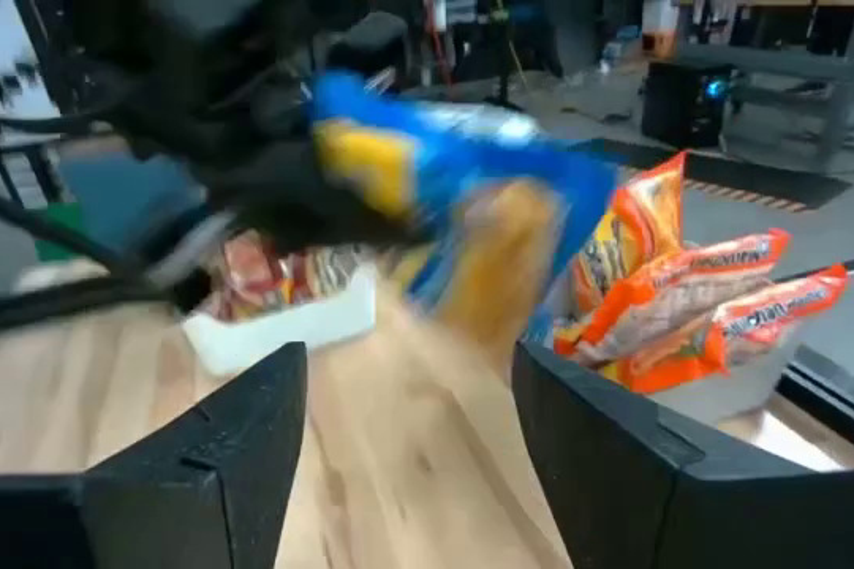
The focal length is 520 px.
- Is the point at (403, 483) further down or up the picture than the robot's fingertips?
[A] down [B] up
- A
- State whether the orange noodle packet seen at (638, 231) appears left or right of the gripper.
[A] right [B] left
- A
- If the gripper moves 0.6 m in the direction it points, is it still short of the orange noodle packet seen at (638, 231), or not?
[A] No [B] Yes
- A
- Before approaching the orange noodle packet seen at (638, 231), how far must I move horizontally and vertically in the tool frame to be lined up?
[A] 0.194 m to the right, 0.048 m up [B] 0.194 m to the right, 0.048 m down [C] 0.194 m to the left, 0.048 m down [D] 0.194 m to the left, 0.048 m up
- B
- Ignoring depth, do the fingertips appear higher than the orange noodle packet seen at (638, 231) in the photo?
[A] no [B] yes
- A
